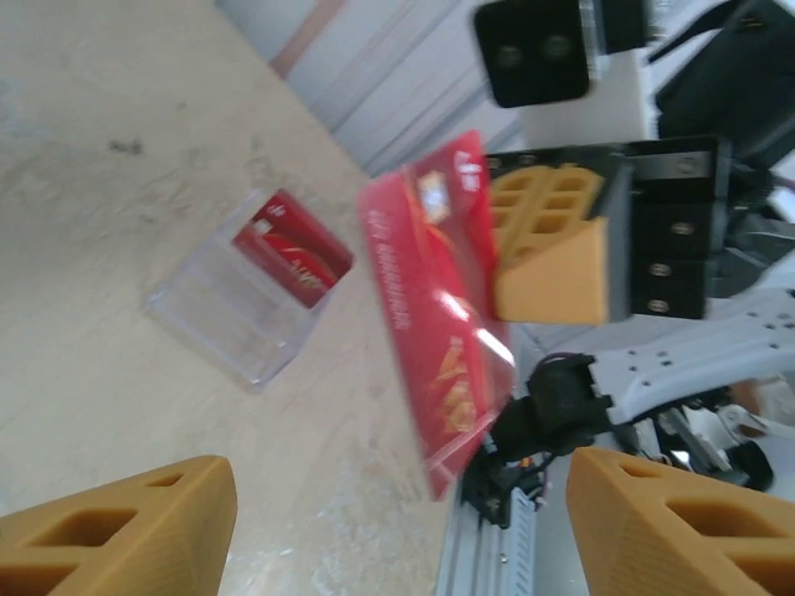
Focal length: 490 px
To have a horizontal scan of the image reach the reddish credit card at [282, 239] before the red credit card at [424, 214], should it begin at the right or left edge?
left
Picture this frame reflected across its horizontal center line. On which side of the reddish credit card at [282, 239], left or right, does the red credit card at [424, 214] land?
right
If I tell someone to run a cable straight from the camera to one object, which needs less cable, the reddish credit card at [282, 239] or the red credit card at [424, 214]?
the red credit card
